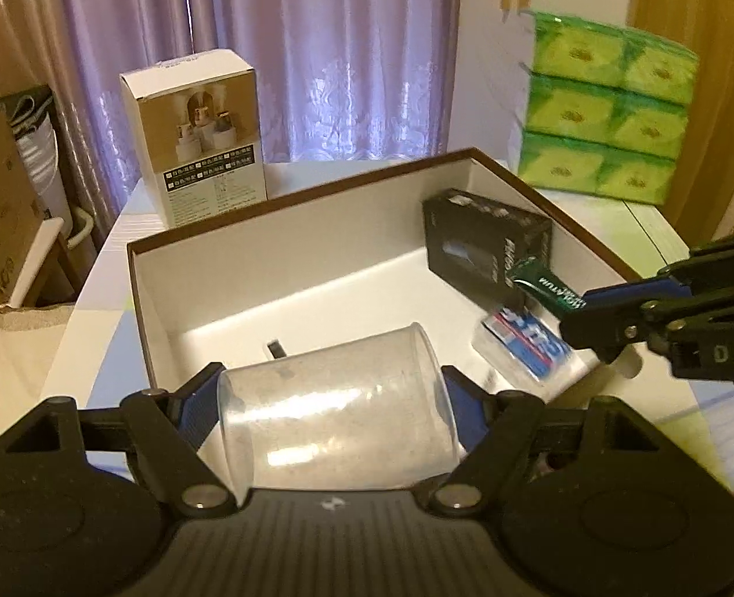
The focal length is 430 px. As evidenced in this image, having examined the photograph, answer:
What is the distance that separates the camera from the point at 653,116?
18.64 inches

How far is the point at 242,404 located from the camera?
0.124 m

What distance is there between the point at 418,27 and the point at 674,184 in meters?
0.887

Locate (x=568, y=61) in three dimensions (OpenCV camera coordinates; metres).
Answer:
(0.268, -0.297, 0.453)

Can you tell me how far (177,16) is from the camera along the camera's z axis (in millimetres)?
1000

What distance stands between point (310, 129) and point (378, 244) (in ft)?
3.740

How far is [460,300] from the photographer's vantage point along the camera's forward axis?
429 millimetres

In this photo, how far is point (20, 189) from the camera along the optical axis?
0.901m

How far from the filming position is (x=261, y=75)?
4.060 feet

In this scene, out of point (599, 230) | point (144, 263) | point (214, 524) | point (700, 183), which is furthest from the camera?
point (700, 183)

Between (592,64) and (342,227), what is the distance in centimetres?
40.2

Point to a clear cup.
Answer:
[336, 413]

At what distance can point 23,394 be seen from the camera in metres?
0.594

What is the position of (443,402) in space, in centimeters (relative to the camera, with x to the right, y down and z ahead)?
(2.2, 3.0, 12.3)

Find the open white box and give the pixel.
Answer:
(151, 303)

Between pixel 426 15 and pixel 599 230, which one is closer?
pixel 599 230

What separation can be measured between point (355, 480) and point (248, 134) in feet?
1.406

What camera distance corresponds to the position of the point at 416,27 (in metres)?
1.149

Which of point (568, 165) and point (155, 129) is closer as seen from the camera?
point (155, 129)

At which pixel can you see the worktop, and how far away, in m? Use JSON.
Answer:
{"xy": [104, 315], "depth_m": 0.392}
